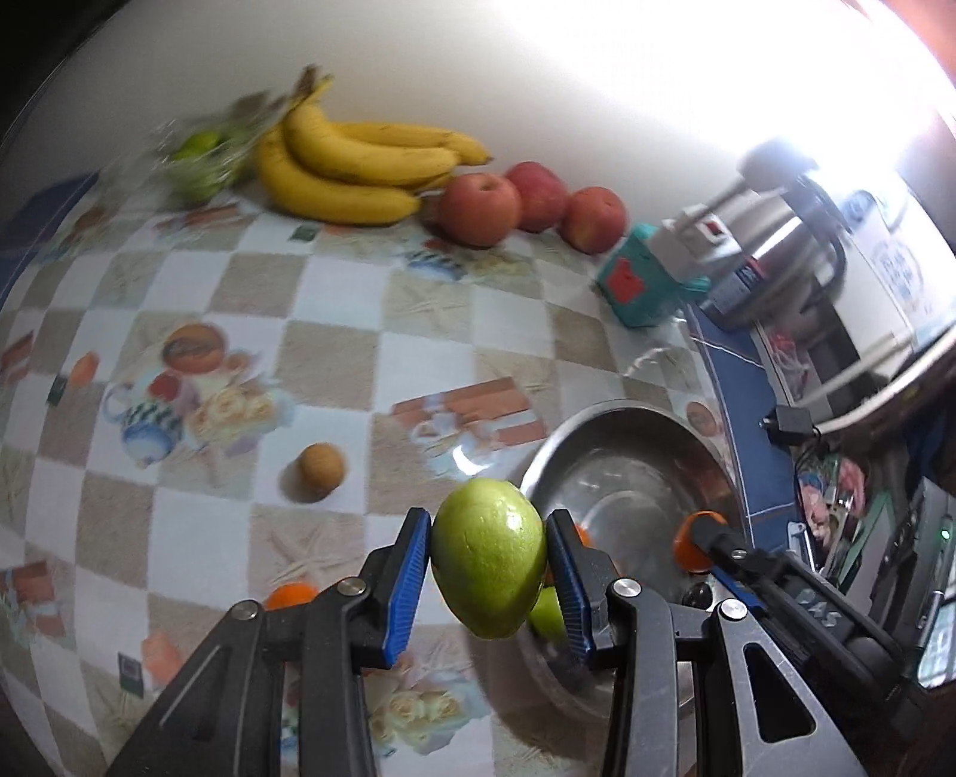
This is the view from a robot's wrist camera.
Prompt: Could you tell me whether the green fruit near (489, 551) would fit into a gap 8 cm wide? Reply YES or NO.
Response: YES

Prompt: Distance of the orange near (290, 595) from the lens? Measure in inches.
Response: around 5.4 in

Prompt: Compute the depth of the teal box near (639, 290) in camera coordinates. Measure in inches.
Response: around 12.4 in

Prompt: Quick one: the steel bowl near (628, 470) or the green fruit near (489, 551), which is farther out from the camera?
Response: the steel bowl

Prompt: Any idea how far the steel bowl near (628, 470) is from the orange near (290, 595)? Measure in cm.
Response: around 24.5 cm

